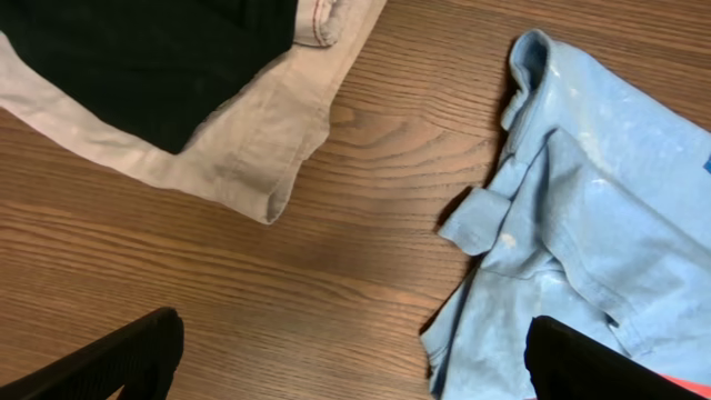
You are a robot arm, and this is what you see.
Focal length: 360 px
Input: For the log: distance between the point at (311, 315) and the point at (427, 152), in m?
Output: 0.150 metres.
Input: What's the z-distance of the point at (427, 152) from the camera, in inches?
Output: 10.4 inches.
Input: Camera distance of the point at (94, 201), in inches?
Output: 10.7 inches.
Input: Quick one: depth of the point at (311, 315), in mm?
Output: 276 millimetres.
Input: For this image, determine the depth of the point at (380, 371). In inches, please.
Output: 10.9 inches.
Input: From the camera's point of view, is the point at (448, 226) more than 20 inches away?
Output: Nope.
